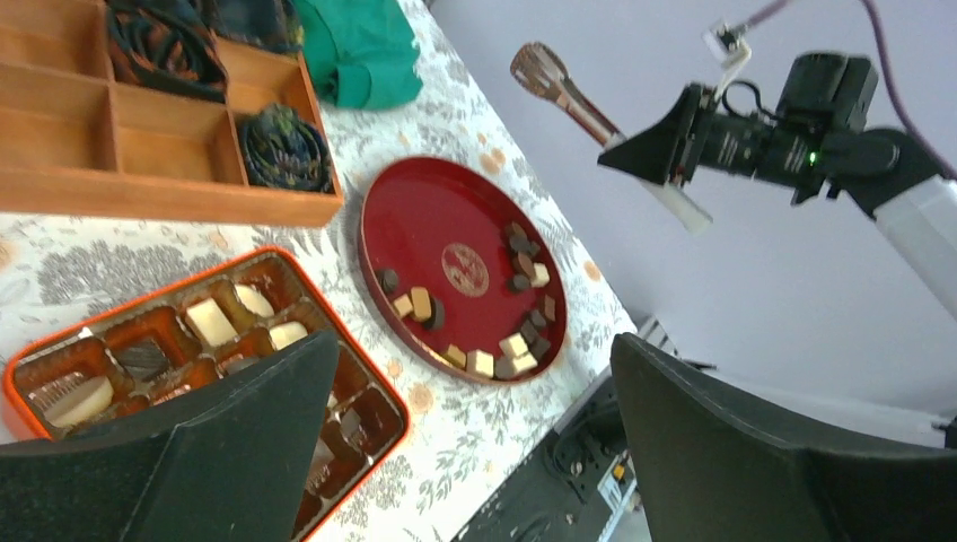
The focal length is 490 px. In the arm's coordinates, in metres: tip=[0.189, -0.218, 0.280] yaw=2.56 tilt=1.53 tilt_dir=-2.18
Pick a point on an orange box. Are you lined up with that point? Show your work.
Orange box: pixel (78, 355)
Where the gripper would land if lowered vertically: (222, 498)
Error right in the picture ≈ -0.109 m
Error up in the picture ≈ 0.058 m
Picture right, in the arm's axes = (cos(yaw), sin(yaw)) = (cos(2.56), sin(2.56)) = (-0.836, 0.549)
Picture up, in the arm's axes = (-sin(yaw), cos(yaw)) = (-0.549, -0.836)
Move = error right × picture right + error up × picture up = -0.109 × (-0.836, 0.549) + 0.058 × (-0.549, -0.836) = (0.059, -0.108) m
Goal = tip + move = (0.189, -0.218) + (0.059, -0.108) = (0.248, -0.326) m
Length of the move = √(0.059² + (-0.108)²) = 0.123 m
Lined up (within 0.02 m)? 0.123 ≥ 0.02, so no
